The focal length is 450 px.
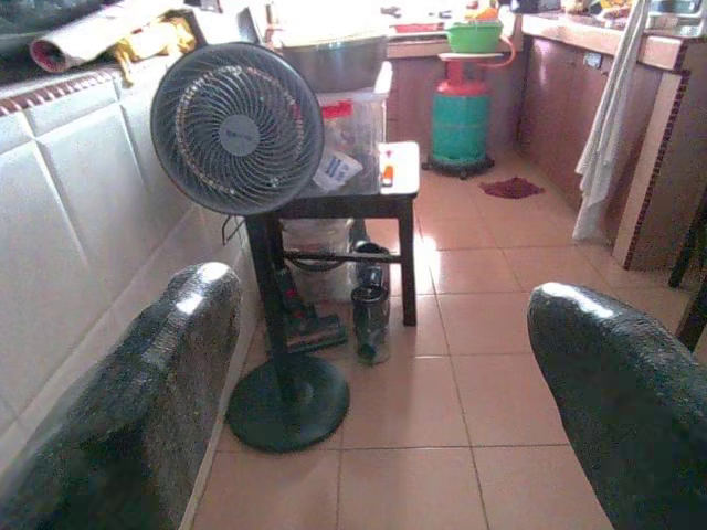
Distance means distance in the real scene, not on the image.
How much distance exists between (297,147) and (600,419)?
25.42 inches

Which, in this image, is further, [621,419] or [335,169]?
[335,169]

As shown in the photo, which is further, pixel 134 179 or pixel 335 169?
pixel 335 169

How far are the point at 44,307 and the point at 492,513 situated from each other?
80.0 centimetres

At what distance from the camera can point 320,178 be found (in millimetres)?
1048

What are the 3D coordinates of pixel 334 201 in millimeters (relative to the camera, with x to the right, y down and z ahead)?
(-54, -149, 1077)

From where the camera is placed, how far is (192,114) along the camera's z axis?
2.118 feet

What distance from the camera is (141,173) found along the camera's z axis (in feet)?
2.332

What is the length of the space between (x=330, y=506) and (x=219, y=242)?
1.938 feet

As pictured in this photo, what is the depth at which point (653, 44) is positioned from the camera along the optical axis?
48.40 inches

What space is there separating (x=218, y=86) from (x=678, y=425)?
68.2cm

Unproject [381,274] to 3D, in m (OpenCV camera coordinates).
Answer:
(0.066, 0.027, 1.217)

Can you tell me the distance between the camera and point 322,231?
1239mm

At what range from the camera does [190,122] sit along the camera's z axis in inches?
25.52

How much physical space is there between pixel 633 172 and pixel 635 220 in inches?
5.78

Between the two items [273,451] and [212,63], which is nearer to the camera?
[212,63]

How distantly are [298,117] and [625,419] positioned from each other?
65.4 centimetres

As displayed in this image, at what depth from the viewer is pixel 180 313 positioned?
0.076m

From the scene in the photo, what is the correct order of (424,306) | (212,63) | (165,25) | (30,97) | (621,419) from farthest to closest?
(424,306) > (165,25) > (212,63) > (30,97) > (621,419)

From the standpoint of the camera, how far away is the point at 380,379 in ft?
3.706

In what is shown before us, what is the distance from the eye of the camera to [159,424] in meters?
0.063

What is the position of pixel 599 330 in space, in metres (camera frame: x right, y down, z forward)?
(0.041, 0.011, 0.077)

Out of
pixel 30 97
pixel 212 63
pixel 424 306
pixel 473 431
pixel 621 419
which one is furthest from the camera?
pixel 424 306
